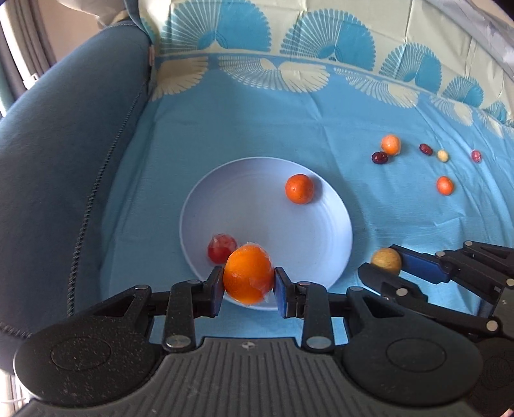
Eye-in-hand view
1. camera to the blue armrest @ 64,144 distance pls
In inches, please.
8.0 in
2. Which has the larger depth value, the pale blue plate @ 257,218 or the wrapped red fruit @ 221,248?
The pale blue plate
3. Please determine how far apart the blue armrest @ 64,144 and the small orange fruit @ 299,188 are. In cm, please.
28.7 cm
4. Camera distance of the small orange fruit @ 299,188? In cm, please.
28.3 cm
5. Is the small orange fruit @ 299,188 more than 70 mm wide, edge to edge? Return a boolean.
False
